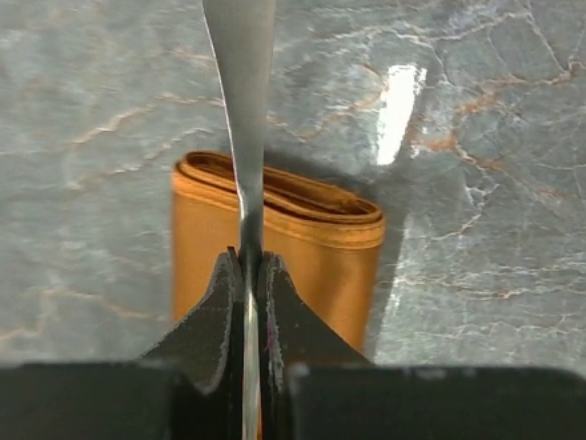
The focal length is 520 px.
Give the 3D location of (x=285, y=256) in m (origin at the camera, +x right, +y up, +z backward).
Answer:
(-0.003, -0.013, -0.181)

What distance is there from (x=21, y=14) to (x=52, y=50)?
0.027m

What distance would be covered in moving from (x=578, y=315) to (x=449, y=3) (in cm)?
10.5

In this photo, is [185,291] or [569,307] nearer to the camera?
[569,307]

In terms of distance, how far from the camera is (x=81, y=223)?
0.266 meters

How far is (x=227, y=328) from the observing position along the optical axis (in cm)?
9.3

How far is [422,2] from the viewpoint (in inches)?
6.44

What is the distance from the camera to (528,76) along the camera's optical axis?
0.157m

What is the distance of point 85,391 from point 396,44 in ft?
0.528

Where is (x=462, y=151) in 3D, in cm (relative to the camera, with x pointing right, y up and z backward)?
(5.5, 2.2, -17.1)

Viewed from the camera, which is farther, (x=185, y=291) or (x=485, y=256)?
(x=185, y=291)

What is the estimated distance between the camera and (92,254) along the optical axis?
0.881 feet

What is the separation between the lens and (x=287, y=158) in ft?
0.658

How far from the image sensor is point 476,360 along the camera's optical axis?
0.189m

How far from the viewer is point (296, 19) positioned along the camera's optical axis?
7.24 inches

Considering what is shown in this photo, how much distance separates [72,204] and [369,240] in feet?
0.552

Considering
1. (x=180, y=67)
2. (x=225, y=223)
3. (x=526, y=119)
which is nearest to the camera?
(x=526, y=119)

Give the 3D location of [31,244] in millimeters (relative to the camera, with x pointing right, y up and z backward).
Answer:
(-151, -14, -291)

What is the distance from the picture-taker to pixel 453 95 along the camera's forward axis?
0.550 feet

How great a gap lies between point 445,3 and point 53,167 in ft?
0.675

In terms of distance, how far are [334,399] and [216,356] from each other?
1.97 inches

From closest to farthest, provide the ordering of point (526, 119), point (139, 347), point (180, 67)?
point (526, 119)
point (180, 67)
point (139, 347)

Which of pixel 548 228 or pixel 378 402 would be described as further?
pixel 548 228
